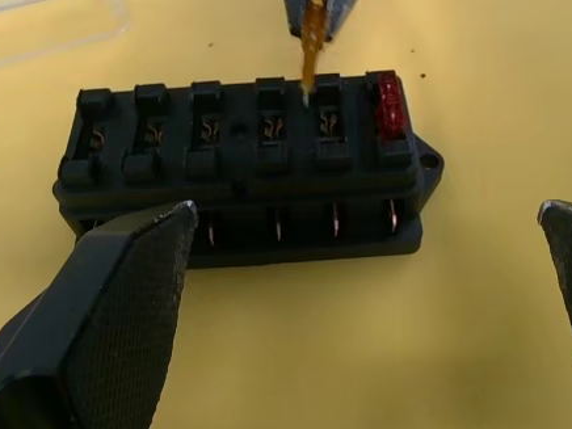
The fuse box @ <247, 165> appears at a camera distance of 12.5 cm.
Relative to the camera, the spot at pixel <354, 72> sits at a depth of 17.3 cm.
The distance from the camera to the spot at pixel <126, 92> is 14.2 cm.
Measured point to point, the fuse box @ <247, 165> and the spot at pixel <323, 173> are 1.8 cm apart.
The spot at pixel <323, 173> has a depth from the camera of 12.2 cm.
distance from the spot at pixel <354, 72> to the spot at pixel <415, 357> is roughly 9.6 cm
